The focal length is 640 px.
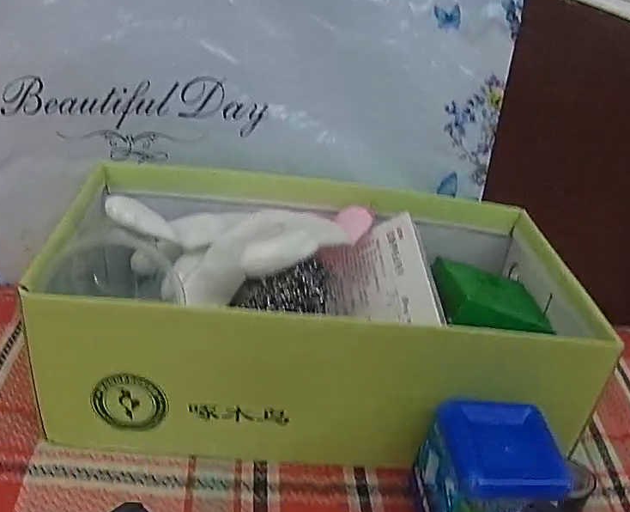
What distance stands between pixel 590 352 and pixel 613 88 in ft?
0.769

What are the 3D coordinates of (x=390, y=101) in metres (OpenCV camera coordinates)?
(0.048, -0.101, 0.404)

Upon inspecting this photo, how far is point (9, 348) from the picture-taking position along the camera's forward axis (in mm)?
346

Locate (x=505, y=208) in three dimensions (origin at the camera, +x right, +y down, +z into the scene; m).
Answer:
(0.127, -0.034, 0.414)

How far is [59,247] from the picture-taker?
291 millimetres

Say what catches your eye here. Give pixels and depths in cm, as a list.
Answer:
- blue-lidded small box (487, 478): 23.9 cm
- green block (491, 293): 35.6 cm
- green open box (319, 392): 27.8 cm
- steel scourer (285, 289): 29.7 cm
- floral bag (165, 91): 38.4 cm
- white plush toy (225, 250): 30.6 cm

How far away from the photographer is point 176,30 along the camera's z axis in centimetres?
36.9

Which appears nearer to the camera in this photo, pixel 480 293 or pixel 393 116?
pixel 480 293

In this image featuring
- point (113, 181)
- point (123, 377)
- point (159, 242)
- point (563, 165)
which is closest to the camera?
point (123, 377)

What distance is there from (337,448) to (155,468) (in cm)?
8.8

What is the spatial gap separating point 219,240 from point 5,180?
18.6 centimetres

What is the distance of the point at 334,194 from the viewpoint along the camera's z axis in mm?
402

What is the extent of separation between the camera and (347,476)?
11.77 inches

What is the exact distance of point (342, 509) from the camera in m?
0.279

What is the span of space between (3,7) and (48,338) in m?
0.227

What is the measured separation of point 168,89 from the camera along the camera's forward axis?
383mm

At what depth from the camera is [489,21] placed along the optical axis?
1.276 ft

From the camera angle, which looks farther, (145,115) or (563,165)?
(563,165)
